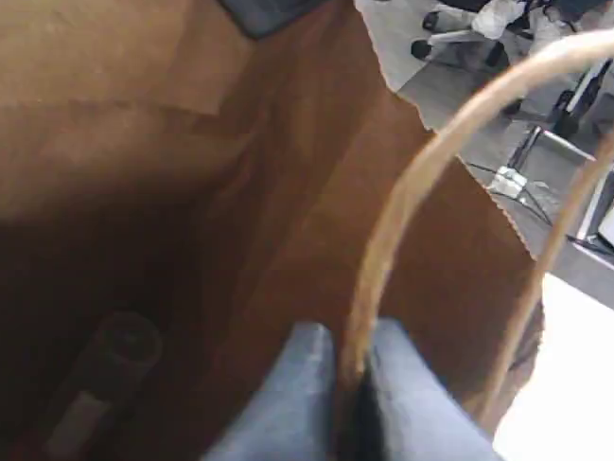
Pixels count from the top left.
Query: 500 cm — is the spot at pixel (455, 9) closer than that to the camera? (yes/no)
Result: yes
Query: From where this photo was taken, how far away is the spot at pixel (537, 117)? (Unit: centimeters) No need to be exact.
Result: 331 cm
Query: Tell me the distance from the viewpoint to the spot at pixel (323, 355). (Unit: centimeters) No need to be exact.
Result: 11 cm
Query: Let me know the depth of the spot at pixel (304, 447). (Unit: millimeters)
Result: 84 mm
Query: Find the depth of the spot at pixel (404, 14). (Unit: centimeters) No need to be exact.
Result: 374 cm
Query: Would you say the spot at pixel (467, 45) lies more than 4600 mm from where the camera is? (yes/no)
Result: no
